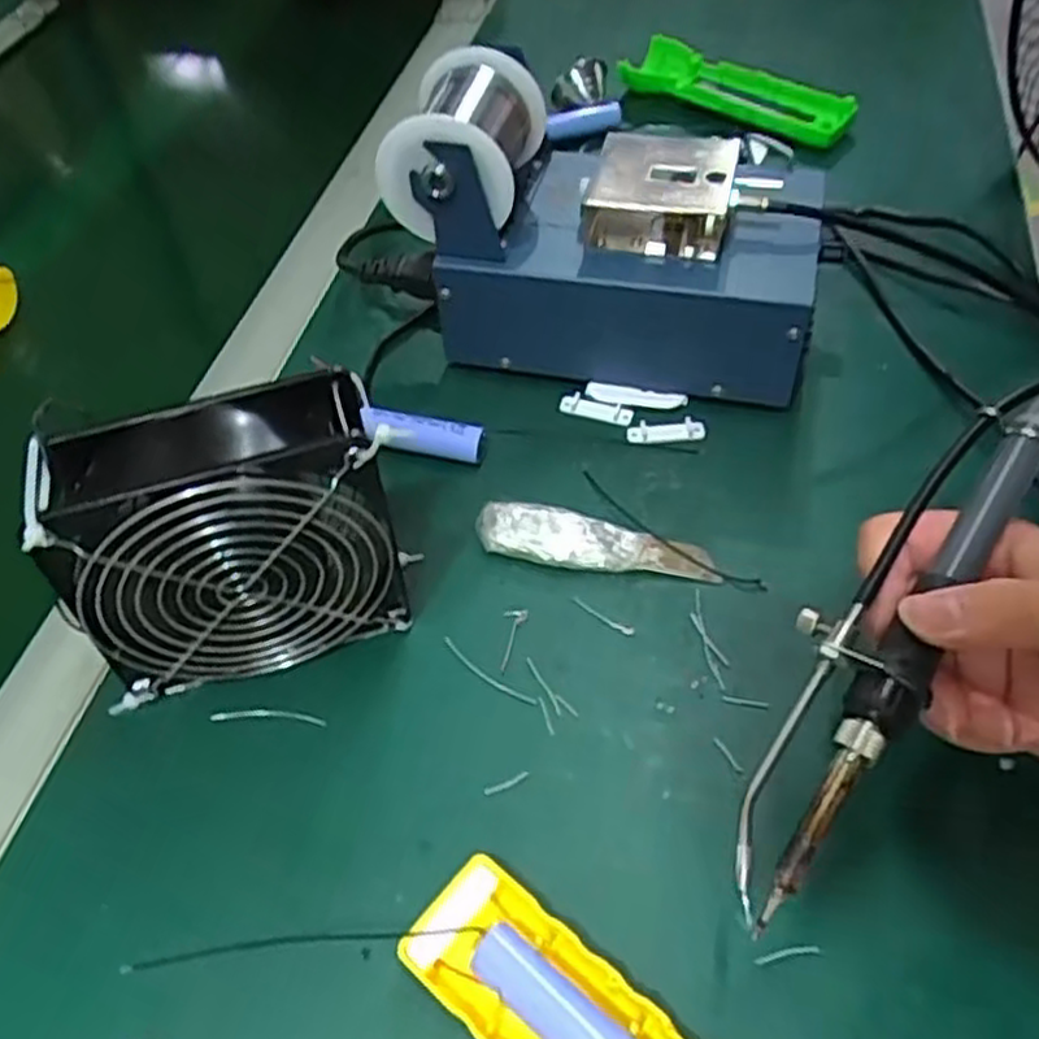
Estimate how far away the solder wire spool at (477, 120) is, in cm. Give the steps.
Edge pixels: (434, 60), (433, 241)
Actual span parallel to the image plane ≈ 9.0 cm
Apparent span = sqrt((434 - 433)^2 + (241 - 60)^2) = 181 px
Focal length ≈ 910 px
Distance from the camera = focal length * actual span / apparent span = 910 * 9.0 / 181 = 45.2 cm
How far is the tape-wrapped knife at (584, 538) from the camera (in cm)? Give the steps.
Edge pixels: (476, 524), (713, 563)
Actual span parallel to the image plane ≈ 10.9 cm
Apparent span = sqrt((713 - 476)^2 + (563 - 524)^2) = 240 px
Distance from the camera = focal length * actual span / apparent span = 910 * 10.9 / 240 = 41.3 cm
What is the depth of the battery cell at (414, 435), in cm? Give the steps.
Edge pixels: (361, 423), (482, 447)
Actual span parallel to the image plane ≈ 6.2 cm
Apparent span = sqrt((482 - 361)^2 + (447 - 423)^2) = 123 px
Distance from the camera = focal length * actual span / apparent span = 910 * 6.2 / 123 = 45.9 cm
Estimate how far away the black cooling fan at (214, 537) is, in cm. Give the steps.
Edge pixels: (24, 552), (380, 473)
Actual span parallel to the image plane ≈ 14.3 cm
Apparent span = sqrt((380 - 24)^2 + (552 - 473)^2) = 365 px
Distance from the camera = focal length * actual span / apparent span = 910 * 14.3 / 365 = 35.7 cm
